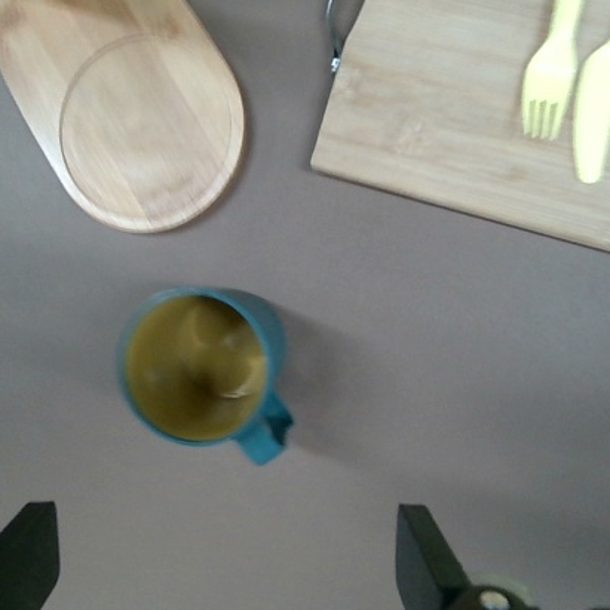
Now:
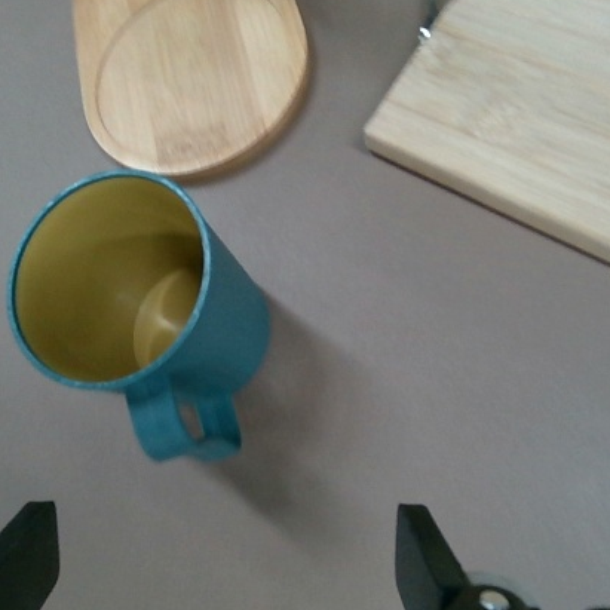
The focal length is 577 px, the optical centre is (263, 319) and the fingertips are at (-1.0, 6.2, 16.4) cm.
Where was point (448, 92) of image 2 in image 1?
[367, 118]
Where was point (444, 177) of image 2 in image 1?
[380, 186]
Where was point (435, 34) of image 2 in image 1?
[345, 67]
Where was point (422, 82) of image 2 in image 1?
[345, 112]
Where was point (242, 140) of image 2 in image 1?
[213, 186]
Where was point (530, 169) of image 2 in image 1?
[441, 172]
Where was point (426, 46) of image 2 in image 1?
[341, 79]
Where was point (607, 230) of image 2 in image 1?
[502, 208]
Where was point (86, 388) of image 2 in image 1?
[209, 445]
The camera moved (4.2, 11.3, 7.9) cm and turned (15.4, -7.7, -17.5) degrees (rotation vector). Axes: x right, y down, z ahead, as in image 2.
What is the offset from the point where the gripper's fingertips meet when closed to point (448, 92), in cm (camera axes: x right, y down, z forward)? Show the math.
Same point in image 1: (367, 118)
Lens distortion: small
Without the rotation = (367, 118) rotated by (-15.4, 7.7, 17.5) degrees = (474, 325)
Shift in y = 325 - 92 = 233 px
Pixels from centre = 325 - 319 = 6 px
Depth = (focal length * move down - pixels from centre * move ahead) / shift = (577 * 11.3 - 6 * 7.9) / 233 = (6520.1 - 47.4) / 233 = 6472.7 / 233 = 27.8 cm
Right of the camera = (x - centre x) * depth / focal length = (448 - 263) * 27.8 / 577 = 8.9 cm
Down from the camera = (y - centre y) * depth / focal length = (92 - 319) * 27.8 / 577 = -10.9 cm
From the fingertips = (right, down, depth) - fingertips = (8.9, -10.9, 27.8) - (-1.0, 6.2, 16.4) = (9.9, -17.1, 11.4) cm
Between the fingers? no
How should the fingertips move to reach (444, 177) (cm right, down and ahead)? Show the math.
Same point in image 1: (380, 186)
Lens distortion: small
Without the rotation = (380, 186) rotated by (-15.4, 7.7, 17.5) degrees = (472, 393)
Shift in y = 393 - 177 = 216 px
Pixels from centre = 393 - 319 = 74 px
Depth = (focal length * move down - pixels from centre * move ahead) / shift = (577 * 11.3 - 74 * 7.9) / 216 = (6520.1 - 584.6) / 216 = 5935.5 / 216 = 27.5 cm
Right of the camera = (x - centre x) * depth / focal length = (444 - 263) * 27.5 / 577 = 8.6 cm
Down from the camera = (y - centre y) * depth / focal length = (177 - 319) * 27.5 / 577 = -6.8 cm
From the fingertips = (right, down, depth) - fingertips = (8.6, -6.8, 27.5) - (-1.0, 6.2, 16.4) = (9.6, -13.0, 11.1) cm
Between the fingers? no
